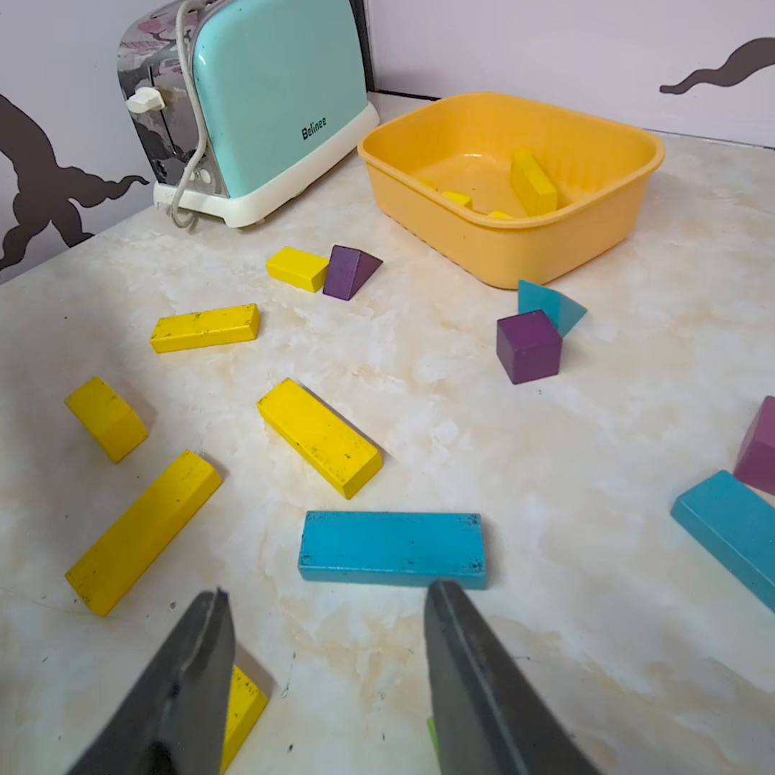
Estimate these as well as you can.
**How distant is the blue bar at (x=405, y=549) from the gripper fingertips (centimeters)?**
15.2

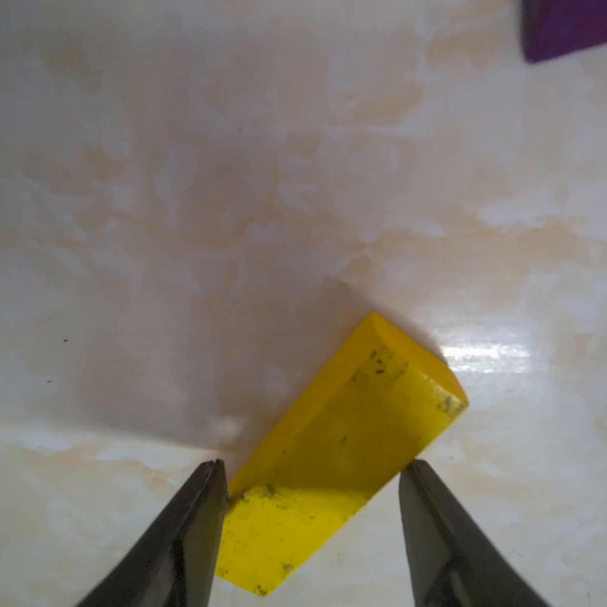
**How distant is the purple block at (x=566, y=26) from the gripper fingertips (centimeters)?**
11.1

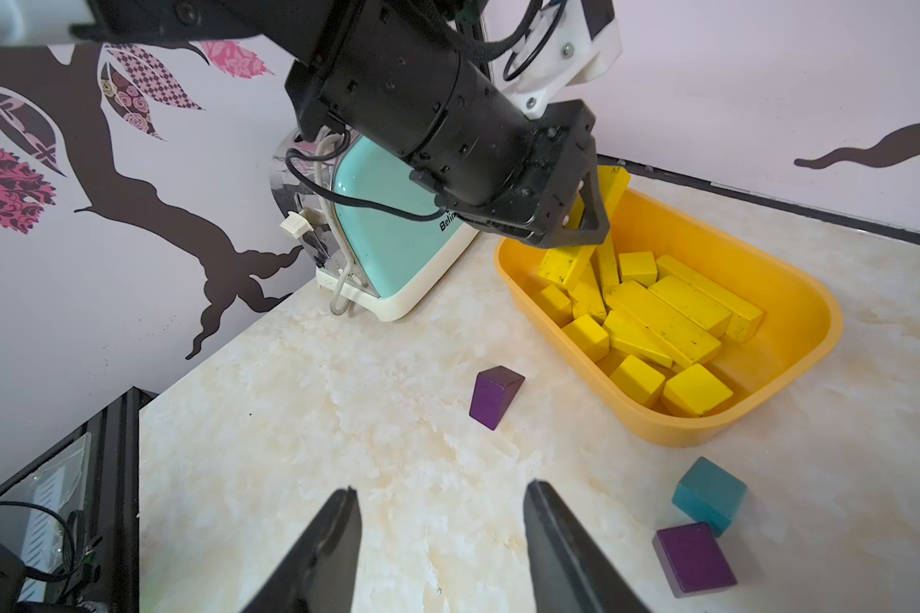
**How distant is the teal cube at (x=709, y=495) from the gripper fingertips (centimeters)?**
21.7

